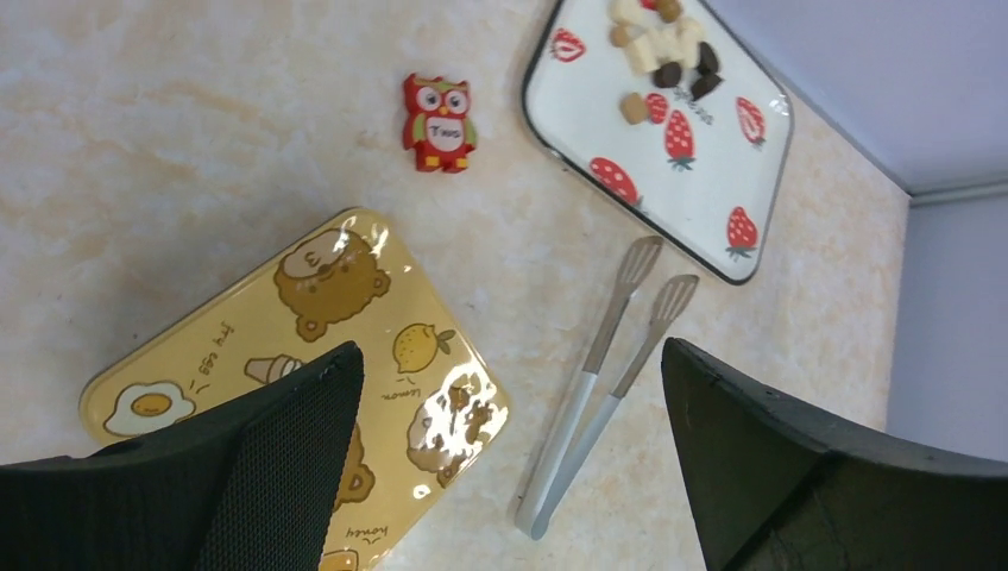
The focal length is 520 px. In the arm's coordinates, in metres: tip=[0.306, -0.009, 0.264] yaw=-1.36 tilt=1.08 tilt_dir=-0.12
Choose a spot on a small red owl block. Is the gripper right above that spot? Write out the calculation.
Small red owl block: at (439, 130)
Where the gripper would land: (326, 348)
Error right in the picture ≈ 0.068 m
Error up in the picture ≈ 0.163 m
Picture right, in the arm's axes = (cos(yaw), sin(yaw)) = (cos(-1.36), sin(-1.36)) = (0.209, -0.978)
Picture up, in the arm's axes = (-sin(yaw), cos(yaw)) = (0.978, 0.209)
Move = error right * picture right + error up * picture up = 0.068 * (0.209, -0.978) + 0.163 * (0.978, 0.209) = (0.174, -0.032) m
New position = tip + move = (0.306, -0.009) + (0.174, -0.032) = (0.480, -0.041) m
Distance to move = sqrt(0.174^2 + (-0.032)^2) = 0.177 m
Lined up (within 0.02 m)? 0.177 >= 0.02, so no
